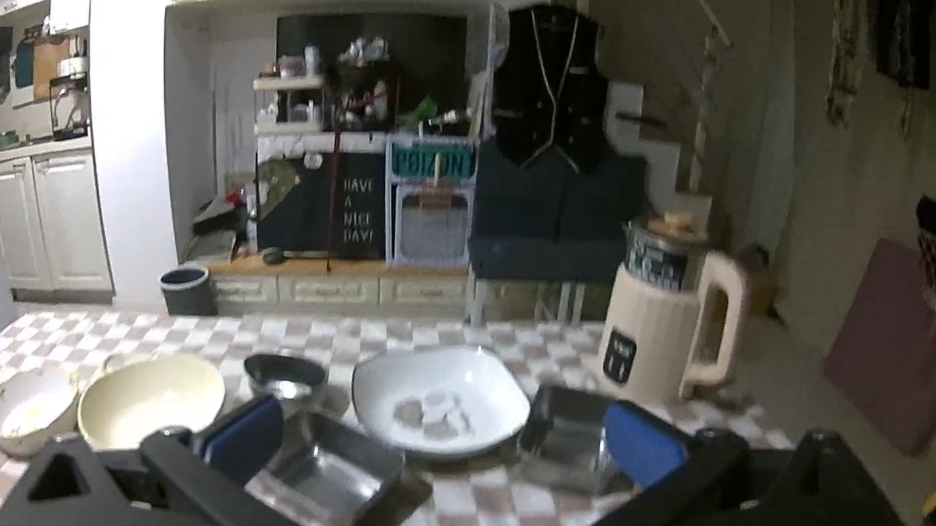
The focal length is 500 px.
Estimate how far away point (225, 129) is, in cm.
237.9
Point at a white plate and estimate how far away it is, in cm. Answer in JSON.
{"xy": [440, 399], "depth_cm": 57.6}
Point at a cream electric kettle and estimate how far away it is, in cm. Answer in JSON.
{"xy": [675, 328], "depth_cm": 52.6}
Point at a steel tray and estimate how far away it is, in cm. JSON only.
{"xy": [326, 469], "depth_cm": 45.3}
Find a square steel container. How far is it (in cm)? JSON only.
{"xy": [564, 432], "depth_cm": 51.9}
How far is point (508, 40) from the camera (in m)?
1.86
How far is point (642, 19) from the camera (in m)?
1.87
